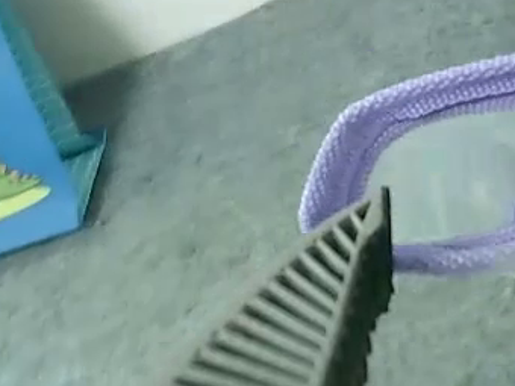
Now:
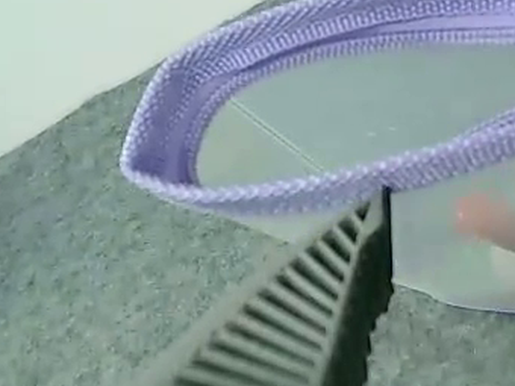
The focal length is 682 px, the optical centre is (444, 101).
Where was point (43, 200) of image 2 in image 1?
[219, 87]
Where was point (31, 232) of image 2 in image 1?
[205, 113]
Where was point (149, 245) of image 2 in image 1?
[309, 149]
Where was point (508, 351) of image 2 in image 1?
out of view
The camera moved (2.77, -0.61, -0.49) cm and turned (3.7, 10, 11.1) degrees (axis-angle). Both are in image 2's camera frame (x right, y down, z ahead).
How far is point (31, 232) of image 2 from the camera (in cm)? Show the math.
In image 1: (205, 113)
Lens distortion: small
Without the rotation = (205, 113) rotated by (-3.7, -10, -11.1) degrees = (72, 222)
Shift in x = 72 - 31 = 41 px
Pixels from centre = 72 - 444 = -372 px
Depth = (focal length × move right - pixels from centre × move ahead) / shift = (682 × 2.77 - (-372) × (-0.49)) / 41 = (1889.14 - 182.28) / 41 = 1706.86 / 41 = 41.6 cm
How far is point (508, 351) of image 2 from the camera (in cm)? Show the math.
In image 1: out of view, so can't triangulate
Estimated depth ≈ 29.5 cm
